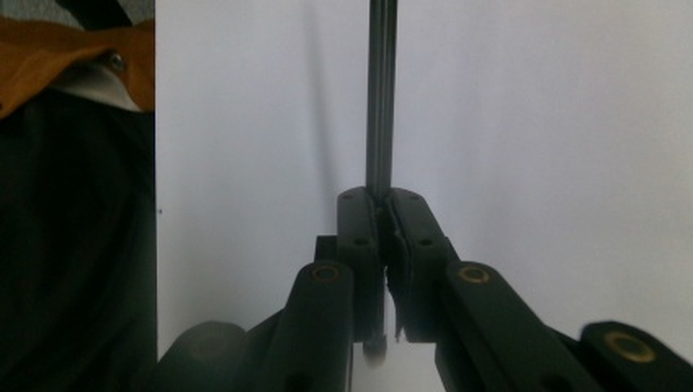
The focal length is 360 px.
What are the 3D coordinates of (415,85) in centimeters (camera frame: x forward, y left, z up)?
(18.9, -3.7, 5.8)

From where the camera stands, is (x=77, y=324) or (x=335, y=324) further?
(x=77, y=324)

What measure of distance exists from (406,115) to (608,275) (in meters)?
0.127

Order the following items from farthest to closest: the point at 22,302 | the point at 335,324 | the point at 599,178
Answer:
the point at 22,302, the point at 599,178, the point at 335,324

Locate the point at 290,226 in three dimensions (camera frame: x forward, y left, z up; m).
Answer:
(0.181, 0.028, -0.016)

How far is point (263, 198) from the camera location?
18.3 centimetres

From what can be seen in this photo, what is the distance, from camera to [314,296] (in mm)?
63

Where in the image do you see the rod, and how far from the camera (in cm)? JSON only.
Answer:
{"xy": [380, 98], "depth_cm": 8.0}

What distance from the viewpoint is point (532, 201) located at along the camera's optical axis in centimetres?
17.8

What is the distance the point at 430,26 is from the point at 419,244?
0.160 metres

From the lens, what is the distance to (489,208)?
0.178 metres

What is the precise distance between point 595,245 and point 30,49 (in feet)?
1.282

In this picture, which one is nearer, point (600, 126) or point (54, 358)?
point (600, 126)

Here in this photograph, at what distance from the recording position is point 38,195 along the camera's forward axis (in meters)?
0.218

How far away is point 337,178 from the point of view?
0.183 metres

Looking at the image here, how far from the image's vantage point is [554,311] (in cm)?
17.0

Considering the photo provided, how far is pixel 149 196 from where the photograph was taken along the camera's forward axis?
0.250 m

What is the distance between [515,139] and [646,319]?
0.105 metres
